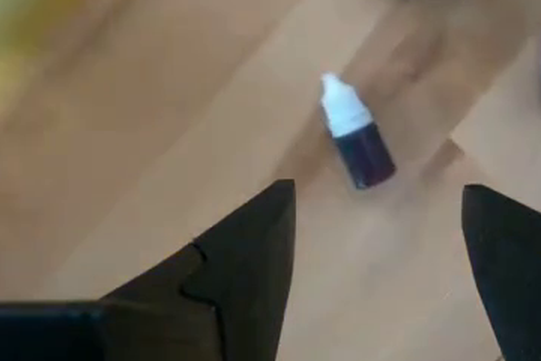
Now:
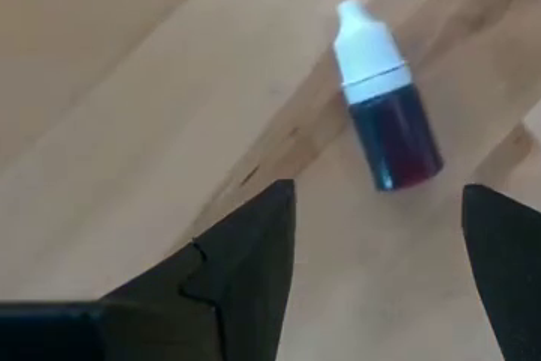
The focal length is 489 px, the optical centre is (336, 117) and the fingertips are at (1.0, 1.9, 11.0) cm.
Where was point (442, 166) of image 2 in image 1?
[395, 171]
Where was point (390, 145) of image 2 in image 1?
[360, 161]
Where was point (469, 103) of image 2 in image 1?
[413, 128]
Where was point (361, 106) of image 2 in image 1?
[341, 138]
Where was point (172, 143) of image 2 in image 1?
[224, 171]
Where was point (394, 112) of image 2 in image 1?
[361, 140]
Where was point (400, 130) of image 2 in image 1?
[365, 151]
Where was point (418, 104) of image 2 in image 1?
[377, 134]
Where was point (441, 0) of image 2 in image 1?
[389, 65]
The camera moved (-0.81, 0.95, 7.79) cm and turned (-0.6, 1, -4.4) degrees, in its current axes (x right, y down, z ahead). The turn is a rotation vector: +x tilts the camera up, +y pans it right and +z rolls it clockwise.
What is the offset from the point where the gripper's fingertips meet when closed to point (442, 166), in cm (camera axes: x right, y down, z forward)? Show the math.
Same point in image 1: (395, 171)
Lens distortion: small
Without the rotation = (395, 171) rotated by (0.6, -1, 4.4) degrees = (382, 170)
Disparity in x = 382 - 442 = -60 px
Pixels from centre = 382 - 336 = 46 px
Depth = (focal length · move right - pixels from centre · move ahead) / disparity = (489 · (-0.81) - 46 · 7.79) / (-60) = (-396.09 - 358.34) / (-60) = -754.43 / (-60) = 12.6 cm
Right of the camera = (x - centre x) · depth / focal length = (442 - 336) · 12.6 / 489 = 2.7 cm
Down from the camera = (y - centre y) · depth / focal length = (166 - 117) · 12.6 / 489 = 1.3 cm
From the fingertips = (right, down, depth) - fingertips = (2.7, 1.3, 12.6) - (1.0, 1.9, 11.0) = (1.7, -0.6, 1.6) cm
Is that point where the fingertips would close? no
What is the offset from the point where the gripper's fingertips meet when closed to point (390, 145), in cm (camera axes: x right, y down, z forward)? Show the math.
Same point in image 1: (360, 161)
Lens distortion: small
Without the rotation = (360, 161) rotated by (0.6, -1, 4.4) degrees = (348, 157)
Disparity in x = 348 - 390 = -42 px
Pixels from centre = 348 - 336 = 12 px
Depth = (focal length · move right - pixels from centre · move ahead) / disparity = (489 · (-0.81) - 12 · 7.79) / (-42) = (-396.09 - 93.48) / (-42) = -489.57 / (-42) = 11.7 cm
Right of the camera = (x - centre x) · depth / focal length = (390 - 336) · 11.7 / 489 = 1.3 cm
Down from the camera = (y - centre y) · depth / focal length = (145 - 117) · 11.7 / 489 = 0.7 cm
From the fingertips = (right, down, depth) - fingertips = (1.3, 0.7, 11.7) - (1.0, 1.9, 11.0) = (0.3, -1.2, 0.7) cm
Is that point where the fingertips would close? maybe
